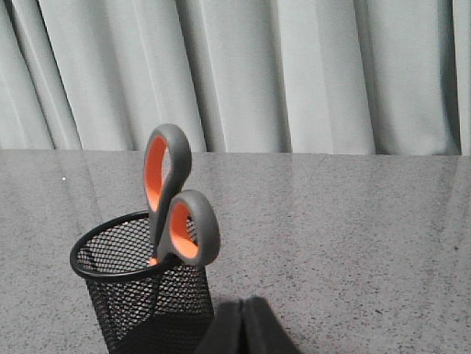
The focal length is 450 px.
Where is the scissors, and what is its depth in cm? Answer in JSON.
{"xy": [174, 207], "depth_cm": 24.0}
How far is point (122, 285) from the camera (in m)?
0.267
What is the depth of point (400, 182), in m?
0.564
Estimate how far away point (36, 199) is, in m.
0.667
